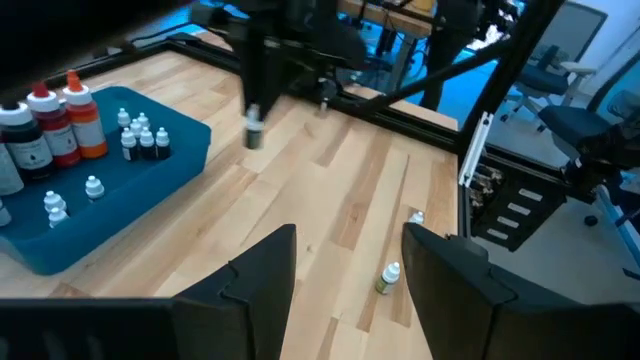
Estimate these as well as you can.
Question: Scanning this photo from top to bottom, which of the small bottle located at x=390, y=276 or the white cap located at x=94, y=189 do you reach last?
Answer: the small bottle

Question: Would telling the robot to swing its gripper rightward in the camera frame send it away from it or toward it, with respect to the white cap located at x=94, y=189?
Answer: away from it

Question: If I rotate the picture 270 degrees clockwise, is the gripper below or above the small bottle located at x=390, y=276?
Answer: below

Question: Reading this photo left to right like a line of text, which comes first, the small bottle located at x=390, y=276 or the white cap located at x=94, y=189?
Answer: the white cap

